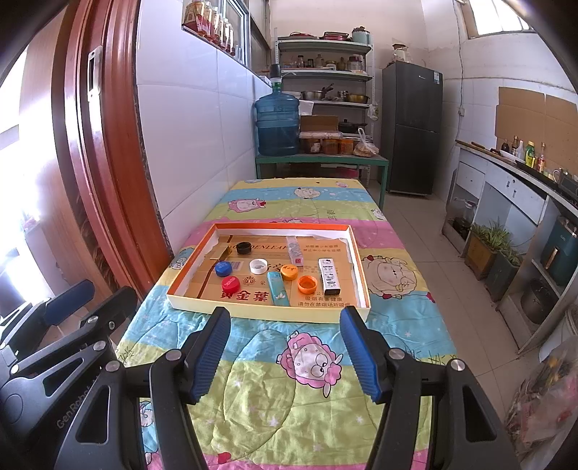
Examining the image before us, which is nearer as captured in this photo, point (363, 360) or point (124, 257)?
point (363, 360)

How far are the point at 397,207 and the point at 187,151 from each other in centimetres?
190.0

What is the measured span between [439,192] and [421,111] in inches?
37.32

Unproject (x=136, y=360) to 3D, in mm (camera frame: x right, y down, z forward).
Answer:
(-214, 154, 233)

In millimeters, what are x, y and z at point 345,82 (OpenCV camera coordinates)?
(654, -1912, 1897)

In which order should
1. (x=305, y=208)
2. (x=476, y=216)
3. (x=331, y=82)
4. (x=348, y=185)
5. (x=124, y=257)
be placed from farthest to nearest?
(x=331, y=82) → (x=476, y=216) → (x=348, y=185) → (x=305, y=208) → (x=124, y=257)

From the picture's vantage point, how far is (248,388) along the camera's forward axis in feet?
0.719

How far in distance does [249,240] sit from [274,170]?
1603 millimetres

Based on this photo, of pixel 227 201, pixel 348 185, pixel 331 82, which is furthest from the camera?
pixel 331 82

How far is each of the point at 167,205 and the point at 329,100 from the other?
2.181 metres

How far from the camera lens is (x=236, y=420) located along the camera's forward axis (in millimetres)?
185

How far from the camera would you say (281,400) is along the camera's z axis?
0.207 meters

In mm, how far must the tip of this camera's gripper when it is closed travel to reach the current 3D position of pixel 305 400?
151

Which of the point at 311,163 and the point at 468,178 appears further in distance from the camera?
the point at 311,163

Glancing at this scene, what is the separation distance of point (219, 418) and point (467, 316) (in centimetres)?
120.3

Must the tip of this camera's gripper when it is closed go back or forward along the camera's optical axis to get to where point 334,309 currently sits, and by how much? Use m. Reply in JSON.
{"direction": "forward", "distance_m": 0.146}

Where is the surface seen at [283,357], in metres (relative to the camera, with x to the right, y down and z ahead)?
(-0.005, 0.131, 0.255)

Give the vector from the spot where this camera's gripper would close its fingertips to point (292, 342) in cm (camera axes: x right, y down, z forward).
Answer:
(0.5, 8.1, 14.2)

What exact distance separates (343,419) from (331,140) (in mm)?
1367

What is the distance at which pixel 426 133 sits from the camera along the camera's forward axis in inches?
67.30

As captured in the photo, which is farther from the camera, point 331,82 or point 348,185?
point 331,82

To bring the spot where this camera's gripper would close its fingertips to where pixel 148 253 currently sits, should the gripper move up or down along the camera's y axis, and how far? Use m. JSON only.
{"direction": "up", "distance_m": 0.035}

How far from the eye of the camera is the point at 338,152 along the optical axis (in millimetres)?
1261

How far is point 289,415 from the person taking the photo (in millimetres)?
191

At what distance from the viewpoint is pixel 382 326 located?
0.928 ft

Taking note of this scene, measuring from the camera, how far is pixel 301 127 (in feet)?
4.060

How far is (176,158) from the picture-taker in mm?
450
